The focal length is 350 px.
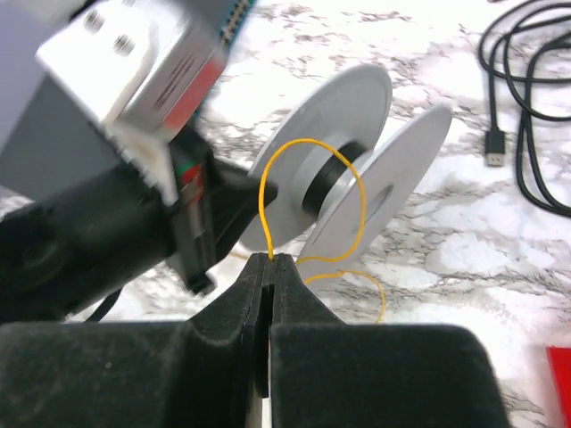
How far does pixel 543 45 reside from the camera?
41.0 cm

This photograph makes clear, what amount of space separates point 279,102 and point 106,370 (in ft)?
1.613

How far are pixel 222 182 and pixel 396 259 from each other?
0.264 m

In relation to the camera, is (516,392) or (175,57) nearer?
(175,57)

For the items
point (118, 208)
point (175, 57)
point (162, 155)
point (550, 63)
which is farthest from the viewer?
point (550, 63)

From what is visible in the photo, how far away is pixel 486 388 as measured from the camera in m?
0.030

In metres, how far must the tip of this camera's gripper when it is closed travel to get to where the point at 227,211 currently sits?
0.077

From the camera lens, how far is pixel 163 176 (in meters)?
0.144

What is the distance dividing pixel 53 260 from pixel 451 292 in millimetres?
356

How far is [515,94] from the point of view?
0.378m

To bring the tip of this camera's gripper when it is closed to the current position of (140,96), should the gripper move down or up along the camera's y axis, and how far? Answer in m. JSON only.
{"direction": "up", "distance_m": 0.058}

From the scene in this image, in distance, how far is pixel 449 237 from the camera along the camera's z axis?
383 millimetres

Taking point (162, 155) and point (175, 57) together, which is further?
point (162, 155)

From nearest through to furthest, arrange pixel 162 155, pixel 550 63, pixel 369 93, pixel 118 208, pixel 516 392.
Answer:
pixel 162 155 → pixel 118 208 → pixel 369 93 → pixel 516 392 → pixel 550 63

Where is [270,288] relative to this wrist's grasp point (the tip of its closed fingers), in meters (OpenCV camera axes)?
(0.001, 0.001, -0.047)

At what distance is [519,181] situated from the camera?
1.221 ft

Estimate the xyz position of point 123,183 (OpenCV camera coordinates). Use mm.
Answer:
(-78, -16, 166)

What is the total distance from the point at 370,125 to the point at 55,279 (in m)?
0.259

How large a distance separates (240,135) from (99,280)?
366mm

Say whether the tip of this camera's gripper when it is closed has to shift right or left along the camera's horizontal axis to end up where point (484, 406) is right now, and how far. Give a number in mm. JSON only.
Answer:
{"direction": "right", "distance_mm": 23}

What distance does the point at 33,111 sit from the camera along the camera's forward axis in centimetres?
56.6

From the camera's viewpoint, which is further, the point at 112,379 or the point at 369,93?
the point at 369,93

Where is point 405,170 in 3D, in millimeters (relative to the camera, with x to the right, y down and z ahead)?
(91, -35, 272)

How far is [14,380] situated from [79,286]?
0.457 feet

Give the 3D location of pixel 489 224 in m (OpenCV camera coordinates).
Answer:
(0.217, 0.009, 0.375)

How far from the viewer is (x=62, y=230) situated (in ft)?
0.486

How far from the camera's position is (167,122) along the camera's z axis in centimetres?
12.8
